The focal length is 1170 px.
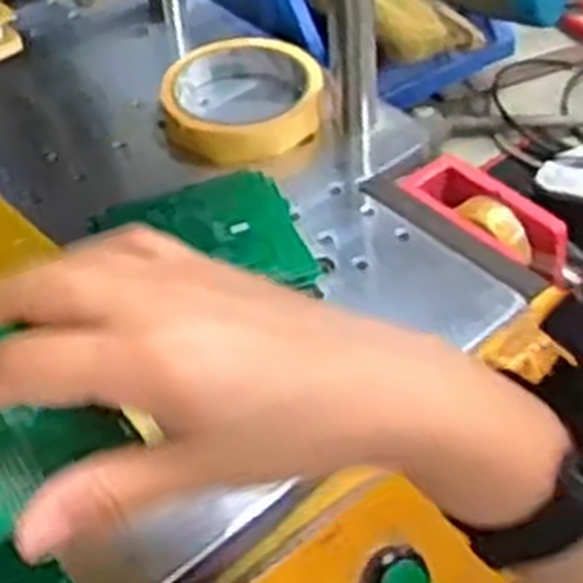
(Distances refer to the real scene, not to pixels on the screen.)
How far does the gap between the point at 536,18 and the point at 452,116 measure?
0.089m

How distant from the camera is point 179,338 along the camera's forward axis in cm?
34.8

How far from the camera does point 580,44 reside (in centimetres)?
81.6

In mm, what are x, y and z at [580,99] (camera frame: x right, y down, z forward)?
(195, -129, 776)

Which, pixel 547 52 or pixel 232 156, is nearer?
pixel 232 156

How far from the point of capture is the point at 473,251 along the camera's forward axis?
1.875 feet

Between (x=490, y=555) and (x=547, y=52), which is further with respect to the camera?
(x=547, y=52)

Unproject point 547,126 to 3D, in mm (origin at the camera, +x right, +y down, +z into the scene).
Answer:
(170, -109, 762)

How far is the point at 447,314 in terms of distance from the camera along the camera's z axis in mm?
540

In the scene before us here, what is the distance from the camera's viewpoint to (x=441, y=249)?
57.0 centimetres

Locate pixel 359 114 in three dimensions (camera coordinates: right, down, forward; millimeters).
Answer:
(38, -98, 641)

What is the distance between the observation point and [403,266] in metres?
0.564

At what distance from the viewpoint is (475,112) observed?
77.4 cm

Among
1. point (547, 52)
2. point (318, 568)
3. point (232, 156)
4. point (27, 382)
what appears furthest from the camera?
point (547, 52)

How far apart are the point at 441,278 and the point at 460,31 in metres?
0.221

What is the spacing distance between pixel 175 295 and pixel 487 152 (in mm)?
423

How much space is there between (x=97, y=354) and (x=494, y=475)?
0.129 m

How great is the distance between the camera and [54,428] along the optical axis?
0.379 metres

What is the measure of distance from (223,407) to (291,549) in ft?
0.438

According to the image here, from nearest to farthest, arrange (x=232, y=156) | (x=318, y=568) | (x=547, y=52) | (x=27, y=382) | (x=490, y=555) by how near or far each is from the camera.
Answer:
(x=27, y=382), (x=490, y=555), (x=318, y=568), (x=232, y=156), (x=547, y=52)

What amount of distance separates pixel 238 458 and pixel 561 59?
0.560 m

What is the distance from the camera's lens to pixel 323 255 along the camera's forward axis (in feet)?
1.885

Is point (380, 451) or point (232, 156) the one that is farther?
point (232, 156)
